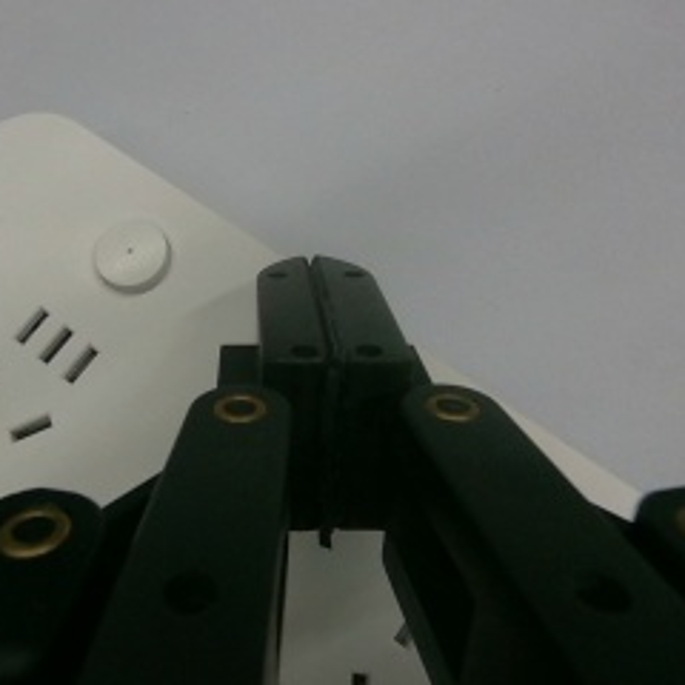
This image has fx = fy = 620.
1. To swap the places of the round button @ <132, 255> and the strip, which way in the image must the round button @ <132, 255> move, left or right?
left
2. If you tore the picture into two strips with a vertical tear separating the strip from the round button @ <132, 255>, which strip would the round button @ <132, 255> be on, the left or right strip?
right
